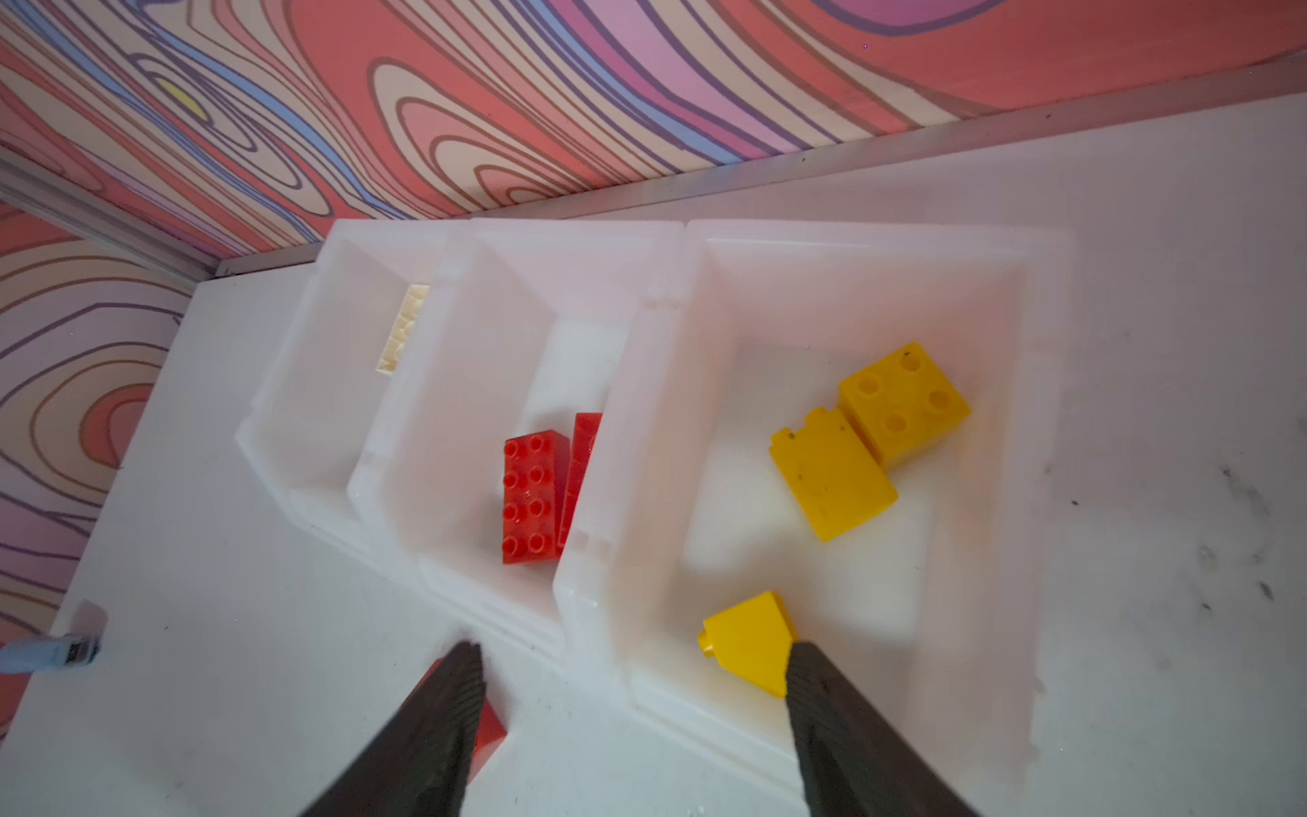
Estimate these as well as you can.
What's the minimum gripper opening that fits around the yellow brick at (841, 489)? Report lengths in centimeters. Somewhere near 3.2 cm.
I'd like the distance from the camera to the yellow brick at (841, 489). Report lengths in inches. Close to 6.9 in.
